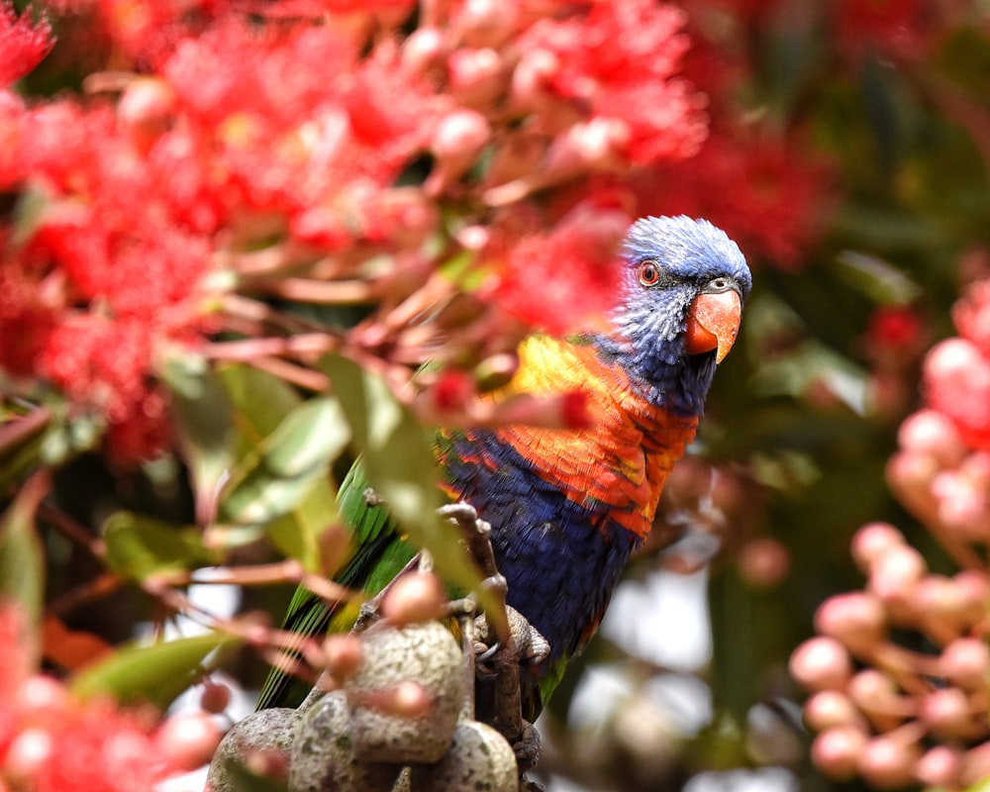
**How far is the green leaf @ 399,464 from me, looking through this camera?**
Approx. 482 millimeters

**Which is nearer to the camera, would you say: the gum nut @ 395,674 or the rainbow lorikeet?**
The gum nut

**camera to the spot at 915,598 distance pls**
Approx. 625 millimeters

